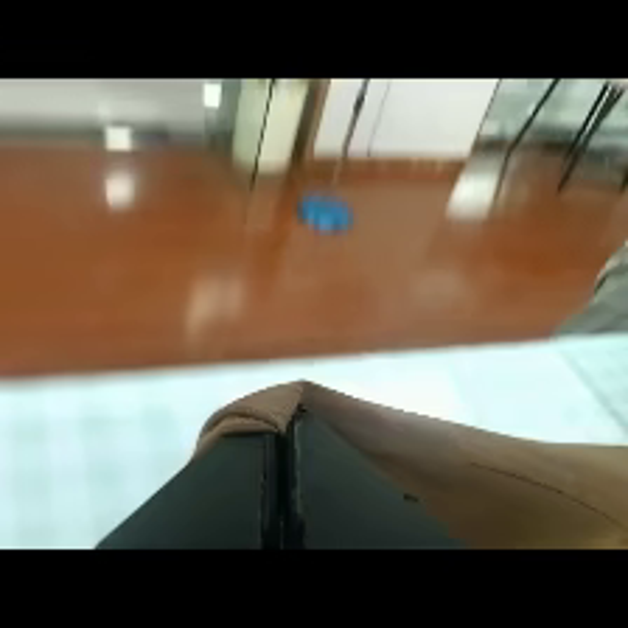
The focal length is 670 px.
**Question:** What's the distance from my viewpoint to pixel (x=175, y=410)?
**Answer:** About 862 millimeters from the camera.

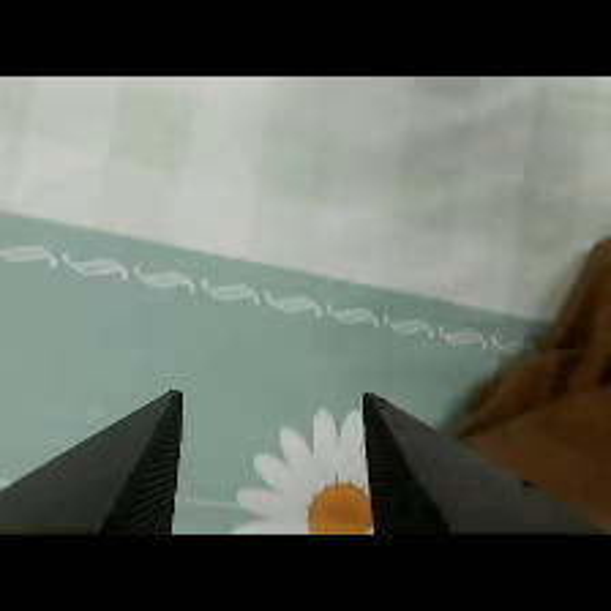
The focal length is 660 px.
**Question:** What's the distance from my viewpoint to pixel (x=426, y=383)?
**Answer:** About 374 millimeters from the camera.

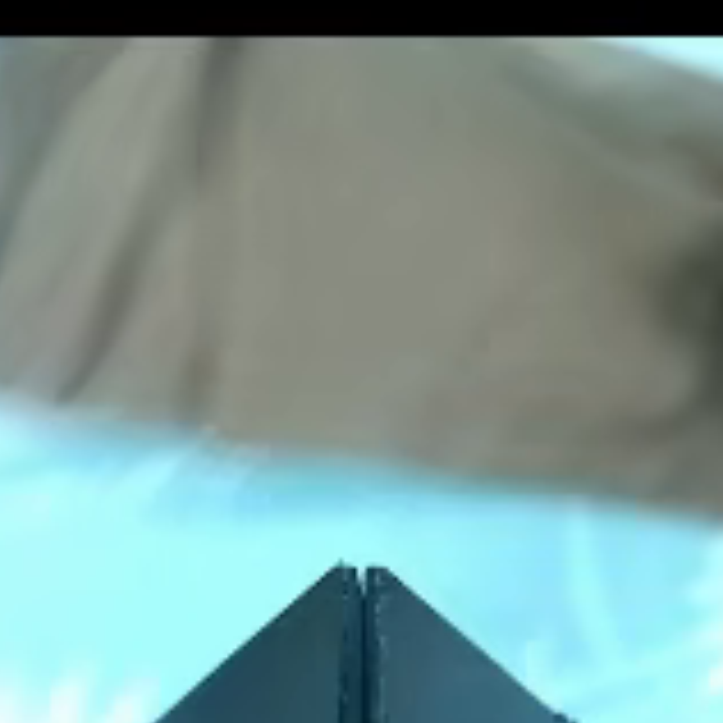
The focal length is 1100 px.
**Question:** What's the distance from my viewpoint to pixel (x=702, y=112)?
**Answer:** About 419 millimeters from the camera.

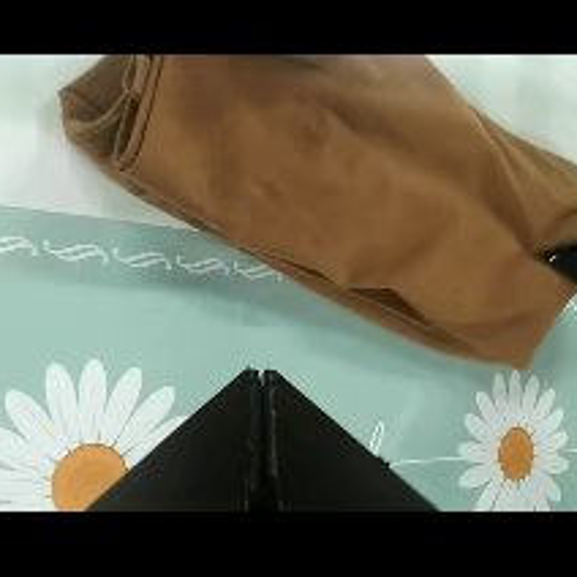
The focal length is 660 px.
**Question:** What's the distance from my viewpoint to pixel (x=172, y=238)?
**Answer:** About 348 millimeters from the camera.

